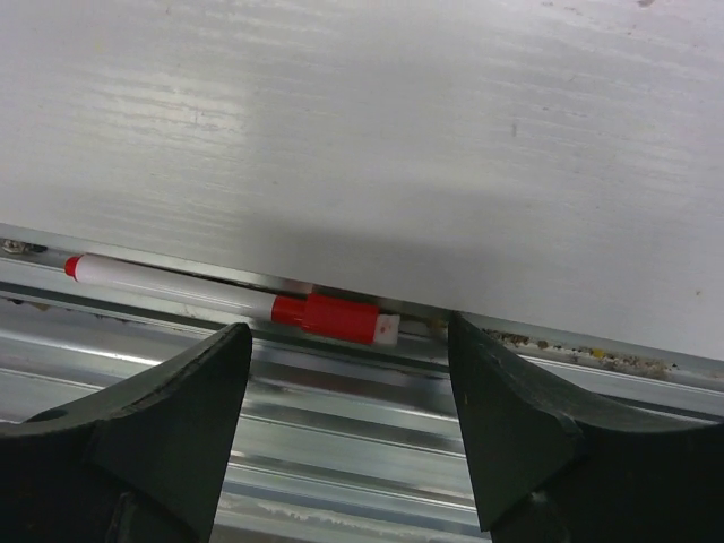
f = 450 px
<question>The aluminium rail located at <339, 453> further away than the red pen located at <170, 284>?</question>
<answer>yes</answer>
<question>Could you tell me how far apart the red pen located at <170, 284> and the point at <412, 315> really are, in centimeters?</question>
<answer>7.6 cm</answer>
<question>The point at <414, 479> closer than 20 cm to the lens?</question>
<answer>yes</answer>
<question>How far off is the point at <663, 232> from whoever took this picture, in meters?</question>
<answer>0.109 m</answer>
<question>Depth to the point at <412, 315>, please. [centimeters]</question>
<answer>14.1 cm</answer>
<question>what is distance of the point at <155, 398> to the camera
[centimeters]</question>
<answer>8.5 cm</answer>
